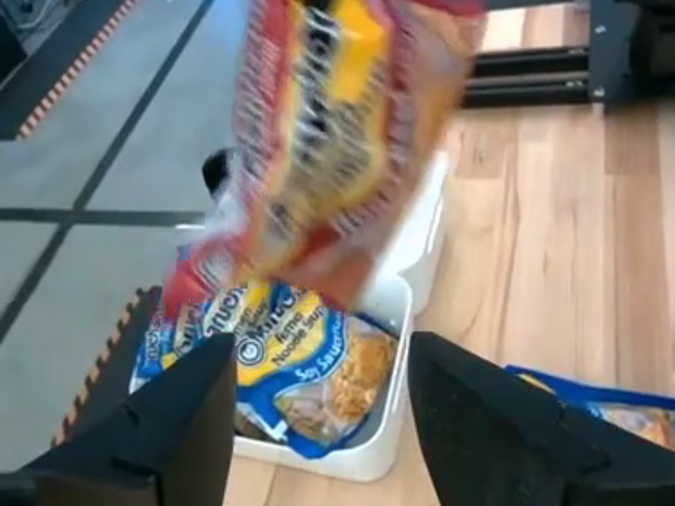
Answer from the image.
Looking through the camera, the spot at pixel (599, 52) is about 630 millimetres away.
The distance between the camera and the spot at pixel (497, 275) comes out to 518 millimetres.
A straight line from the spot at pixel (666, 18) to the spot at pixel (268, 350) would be 457 millimetres long.
